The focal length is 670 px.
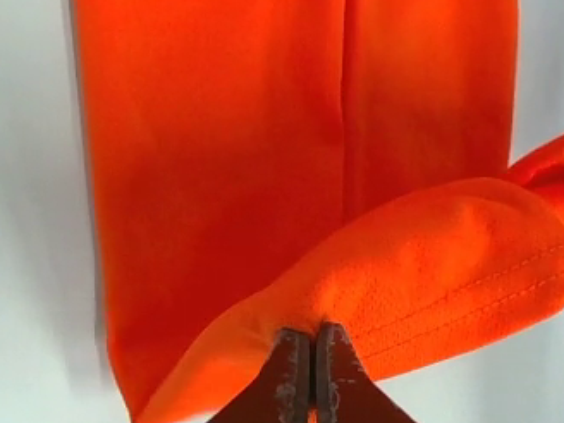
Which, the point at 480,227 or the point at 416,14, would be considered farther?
the point at 416,14

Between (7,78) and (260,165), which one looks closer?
(7,78)

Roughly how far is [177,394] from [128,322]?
0.047 meters

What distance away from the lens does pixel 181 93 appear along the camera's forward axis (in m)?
0.233

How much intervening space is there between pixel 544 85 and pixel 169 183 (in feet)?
0.751

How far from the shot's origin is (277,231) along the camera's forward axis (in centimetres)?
25.4

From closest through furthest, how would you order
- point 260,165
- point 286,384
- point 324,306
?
point 286,384 → point 324,306 → point 260,165

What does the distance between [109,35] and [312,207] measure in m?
0.095

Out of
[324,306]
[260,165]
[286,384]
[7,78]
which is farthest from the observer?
[260,165]

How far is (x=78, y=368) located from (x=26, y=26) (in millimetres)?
110

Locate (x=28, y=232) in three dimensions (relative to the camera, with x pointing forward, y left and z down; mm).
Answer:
(213, 79, 7)

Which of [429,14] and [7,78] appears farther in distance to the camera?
[429,14]

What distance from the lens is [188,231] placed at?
0.238 meters

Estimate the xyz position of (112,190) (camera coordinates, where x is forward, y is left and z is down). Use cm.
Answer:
(22.5, 5.6, -0.7)

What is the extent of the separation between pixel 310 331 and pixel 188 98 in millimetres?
121

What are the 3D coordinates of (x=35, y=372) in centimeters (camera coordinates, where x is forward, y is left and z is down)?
(21.7, 8.0, 5.2)

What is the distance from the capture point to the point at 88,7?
0.216m

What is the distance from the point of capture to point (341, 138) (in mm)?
267

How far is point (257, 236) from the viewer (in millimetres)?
250

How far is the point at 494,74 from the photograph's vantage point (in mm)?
307

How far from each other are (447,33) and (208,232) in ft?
0.460

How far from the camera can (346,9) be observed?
0.265 m

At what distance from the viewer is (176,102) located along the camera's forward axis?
23.2cm
